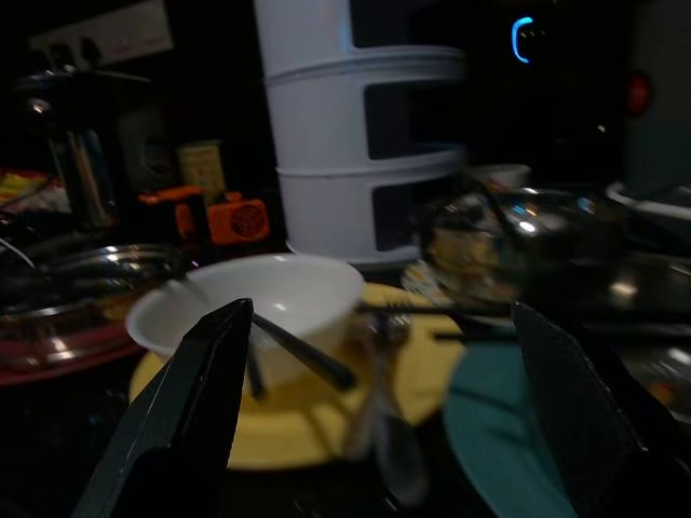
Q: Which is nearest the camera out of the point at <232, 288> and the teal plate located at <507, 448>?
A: teal plate located at <507, 448>
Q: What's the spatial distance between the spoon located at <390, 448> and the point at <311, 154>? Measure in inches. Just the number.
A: 13.5
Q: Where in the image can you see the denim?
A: Denim not visible
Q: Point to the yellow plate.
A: <324, 417>
